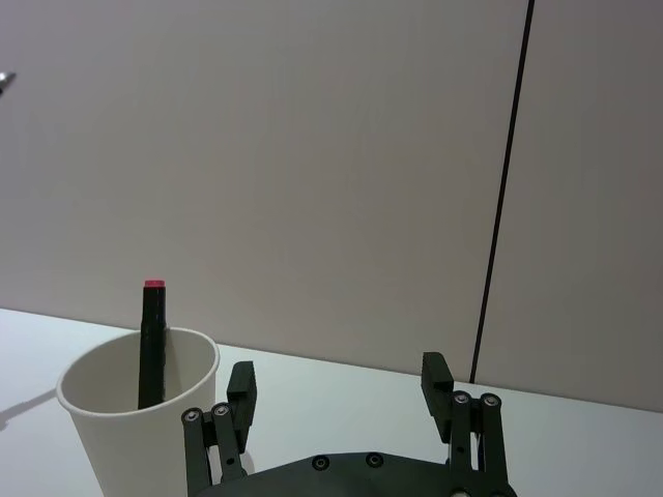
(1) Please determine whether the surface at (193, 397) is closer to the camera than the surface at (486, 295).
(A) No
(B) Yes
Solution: B
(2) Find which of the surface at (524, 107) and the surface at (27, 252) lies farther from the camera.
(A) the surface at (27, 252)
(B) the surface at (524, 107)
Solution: A
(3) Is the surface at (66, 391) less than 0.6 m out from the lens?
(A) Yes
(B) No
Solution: A
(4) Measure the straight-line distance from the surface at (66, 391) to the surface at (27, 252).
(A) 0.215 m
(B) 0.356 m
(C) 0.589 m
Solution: B
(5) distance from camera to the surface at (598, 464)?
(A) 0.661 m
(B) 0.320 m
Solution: B
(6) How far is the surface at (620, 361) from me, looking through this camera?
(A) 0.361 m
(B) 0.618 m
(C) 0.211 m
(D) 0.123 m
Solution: A
